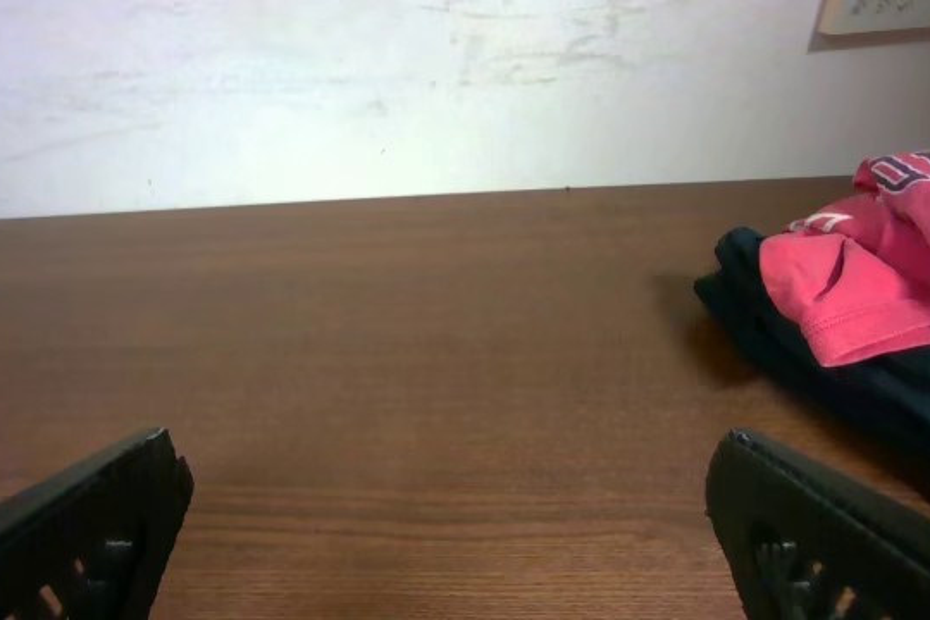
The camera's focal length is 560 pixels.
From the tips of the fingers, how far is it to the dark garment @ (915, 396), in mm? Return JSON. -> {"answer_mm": 278}
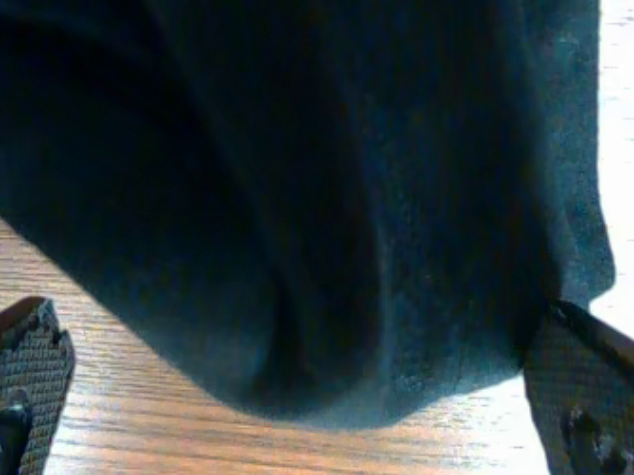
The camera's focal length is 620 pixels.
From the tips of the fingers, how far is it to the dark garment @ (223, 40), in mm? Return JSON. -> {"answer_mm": 55}
